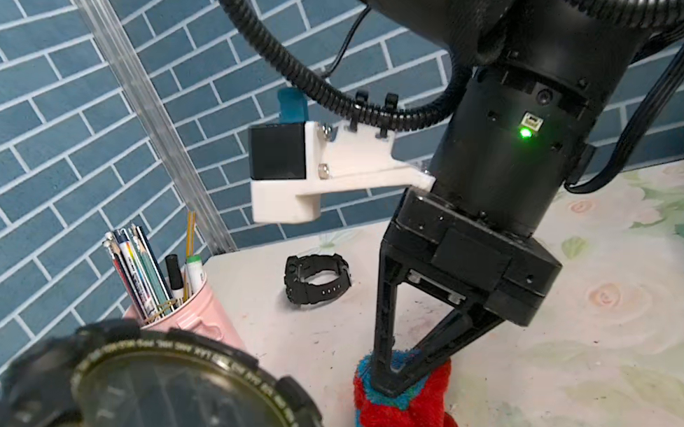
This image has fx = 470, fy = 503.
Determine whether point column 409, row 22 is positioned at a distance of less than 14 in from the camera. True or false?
True
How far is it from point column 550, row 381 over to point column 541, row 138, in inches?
8.8 in
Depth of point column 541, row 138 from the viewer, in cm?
19.0 cm
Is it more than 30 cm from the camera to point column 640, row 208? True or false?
True
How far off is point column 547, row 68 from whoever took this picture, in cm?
18.5 cm
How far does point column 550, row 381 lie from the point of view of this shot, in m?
0.345 m
